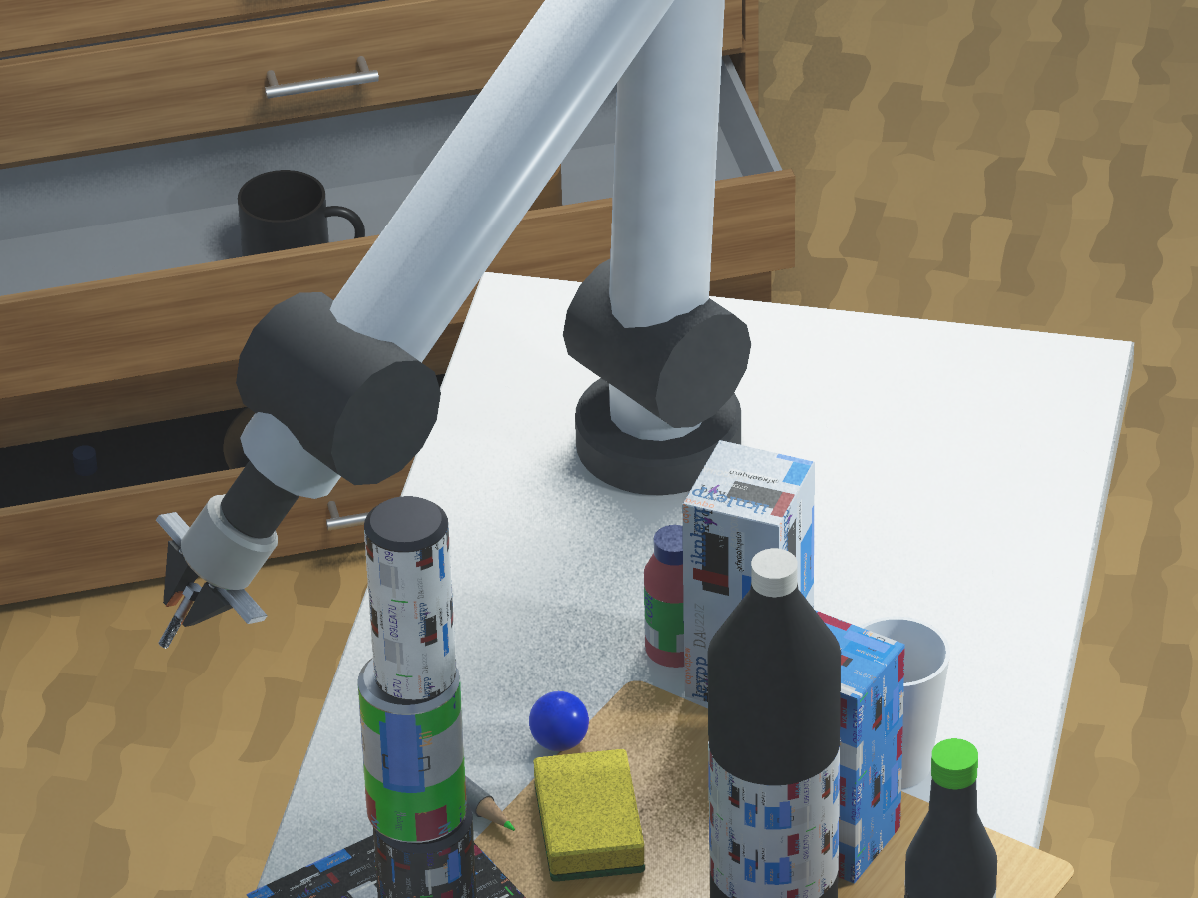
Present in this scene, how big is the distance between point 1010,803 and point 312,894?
49.7 centimetres

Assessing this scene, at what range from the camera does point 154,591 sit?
4763mm

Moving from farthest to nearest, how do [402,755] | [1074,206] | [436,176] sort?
[1074,206], [436,176], [402,755]

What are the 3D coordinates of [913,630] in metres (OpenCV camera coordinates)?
(0.221, 0.127, 3.442)

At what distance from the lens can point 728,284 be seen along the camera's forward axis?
4.804m

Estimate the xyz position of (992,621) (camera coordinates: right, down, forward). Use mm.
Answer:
(289, 126, 3600)

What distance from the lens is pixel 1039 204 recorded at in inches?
205.50

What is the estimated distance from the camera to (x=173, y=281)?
4534 millimetres

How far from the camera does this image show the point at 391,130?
15.709ft

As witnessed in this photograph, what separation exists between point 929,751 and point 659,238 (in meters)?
0.439

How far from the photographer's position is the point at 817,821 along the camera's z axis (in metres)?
3.276

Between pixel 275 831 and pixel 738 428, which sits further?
pixel 275 831

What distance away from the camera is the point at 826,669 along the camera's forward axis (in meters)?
3.204

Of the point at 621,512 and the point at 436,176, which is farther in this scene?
the point at 621,512

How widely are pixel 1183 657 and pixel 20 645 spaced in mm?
1111

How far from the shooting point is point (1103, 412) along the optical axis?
3.786 m

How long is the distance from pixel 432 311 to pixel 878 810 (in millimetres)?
461
